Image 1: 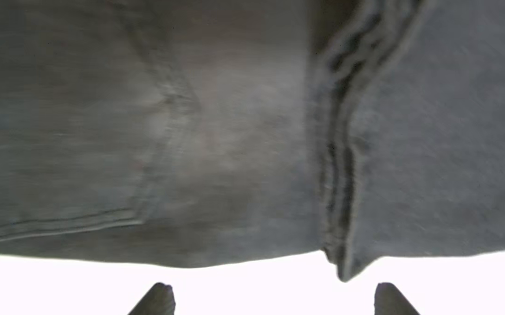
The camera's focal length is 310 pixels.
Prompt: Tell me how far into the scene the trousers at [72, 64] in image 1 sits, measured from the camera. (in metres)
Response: Around 0.132 metres.

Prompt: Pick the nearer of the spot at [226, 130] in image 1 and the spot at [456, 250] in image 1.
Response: The spot at [226, 130] in image 1.

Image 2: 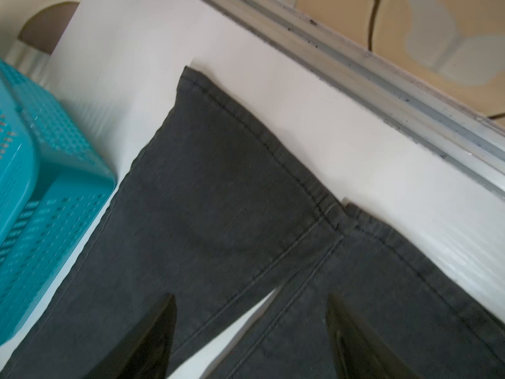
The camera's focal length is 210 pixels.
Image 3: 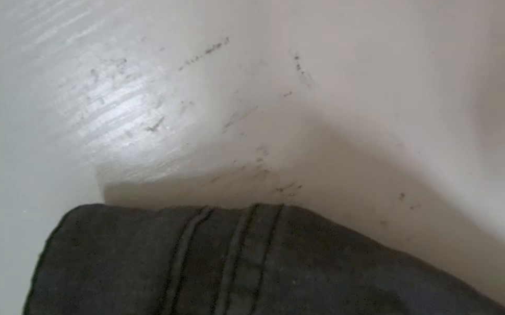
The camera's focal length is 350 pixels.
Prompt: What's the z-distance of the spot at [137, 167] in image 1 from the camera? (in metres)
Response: Around 0.154 metres.

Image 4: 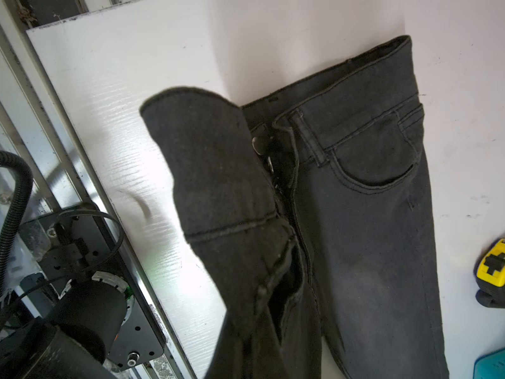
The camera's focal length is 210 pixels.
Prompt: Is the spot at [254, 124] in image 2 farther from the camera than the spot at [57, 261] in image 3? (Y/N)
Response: Y.

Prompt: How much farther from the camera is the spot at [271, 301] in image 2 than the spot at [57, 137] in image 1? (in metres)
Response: 0.049 metres.

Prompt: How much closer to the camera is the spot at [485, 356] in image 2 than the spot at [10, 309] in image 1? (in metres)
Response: 0.078 metres.

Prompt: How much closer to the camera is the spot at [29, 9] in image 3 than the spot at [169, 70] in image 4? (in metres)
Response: 0.069 metres.

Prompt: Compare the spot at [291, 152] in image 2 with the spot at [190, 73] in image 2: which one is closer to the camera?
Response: The spot at [291, 152] in image 2.

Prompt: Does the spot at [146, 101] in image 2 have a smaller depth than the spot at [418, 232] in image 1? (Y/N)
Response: N.

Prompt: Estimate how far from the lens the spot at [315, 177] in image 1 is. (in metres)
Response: Around 0.162 metres.

